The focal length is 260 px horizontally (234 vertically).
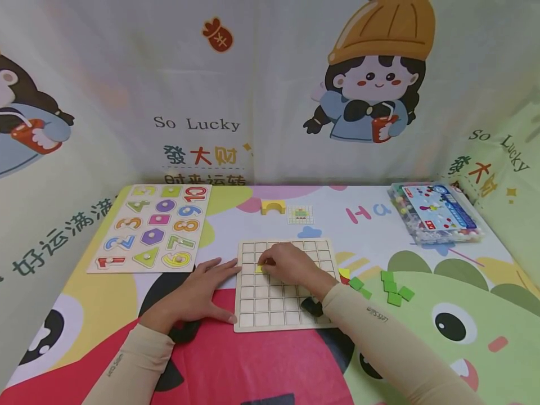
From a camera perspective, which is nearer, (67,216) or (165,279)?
(165,279)

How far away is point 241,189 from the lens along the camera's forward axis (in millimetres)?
775

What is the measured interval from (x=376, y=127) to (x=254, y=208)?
393 millimetres

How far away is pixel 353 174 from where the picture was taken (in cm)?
80.7

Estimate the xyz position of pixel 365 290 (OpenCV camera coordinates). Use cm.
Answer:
(20.1, 20.6, 53.7)

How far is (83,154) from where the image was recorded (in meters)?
0.682

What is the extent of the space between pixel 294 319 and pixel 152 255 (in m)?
0.345

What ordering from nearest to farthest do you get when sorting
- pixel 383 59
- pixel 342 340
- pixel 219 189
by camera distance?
pixel 342 340, pixel 383 59, pixel 219 189

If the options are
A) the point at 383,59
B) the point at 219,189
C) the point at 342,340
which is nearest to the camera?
the point at 342,340

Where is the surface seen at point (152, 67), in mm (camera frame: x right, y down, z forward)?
(-248, -318, 560)

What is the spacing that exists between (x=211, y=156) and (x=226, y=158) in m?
0.042

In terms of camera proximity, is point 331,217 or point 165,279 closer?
point 165,279

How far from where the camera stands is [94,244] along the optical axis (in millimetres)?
625

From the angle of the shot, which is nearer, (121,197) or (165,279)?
(165,279)

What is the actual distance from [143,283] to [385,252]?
53.9 centimetres

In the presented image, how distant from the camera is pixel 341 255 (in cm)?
59.5

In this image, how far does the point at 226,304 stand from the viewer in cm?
51.4

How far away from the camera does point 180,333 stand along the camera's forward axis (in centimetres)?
46.7

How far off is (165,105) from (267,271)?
0.493m

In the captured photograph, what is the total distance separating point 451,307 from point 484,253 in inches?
7.81

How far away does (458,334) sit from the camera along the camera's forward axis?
47.7 cm

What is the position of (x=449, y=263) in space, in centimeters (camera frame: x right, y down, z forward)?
(41.3, 15.7, 58.1)

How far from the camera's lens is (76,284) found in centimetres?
55.2
